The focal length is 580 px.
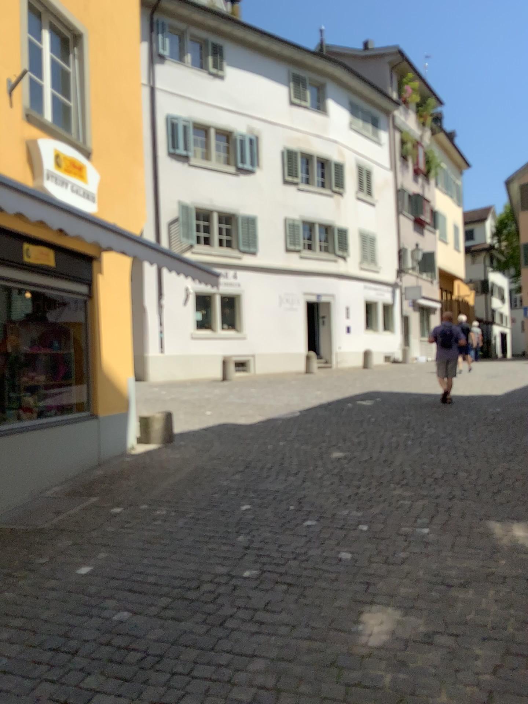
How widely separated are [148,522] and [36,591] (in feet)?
4.24

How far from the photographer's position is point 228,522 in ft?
15.3

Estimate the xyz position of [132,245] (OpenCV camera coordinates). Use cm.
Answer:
(-103, -82, 448)

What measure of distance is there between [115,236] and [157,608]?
8.49 ft

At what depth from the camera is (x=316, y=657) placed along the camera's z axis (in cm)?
272

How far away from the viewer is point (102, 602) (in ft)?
11.2

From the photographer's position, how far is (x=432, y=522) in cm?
446

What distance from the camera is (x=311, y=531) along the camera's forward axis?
4.39 m

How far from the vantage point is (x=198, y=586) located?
356cm

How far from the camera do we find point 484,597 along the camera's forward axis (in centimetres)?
322

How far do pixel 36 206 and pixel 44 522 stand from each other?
288 centimetres

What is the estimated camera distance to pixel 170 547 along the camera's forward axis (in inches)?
166

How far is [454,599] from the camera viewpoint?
3.21 meters

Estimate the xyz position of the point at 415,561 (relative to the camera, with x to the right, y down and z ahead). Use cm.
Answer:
(97, 137, 375)

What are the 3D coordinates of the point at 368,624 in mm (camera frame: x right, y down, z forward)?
(537, 1425, 3002)
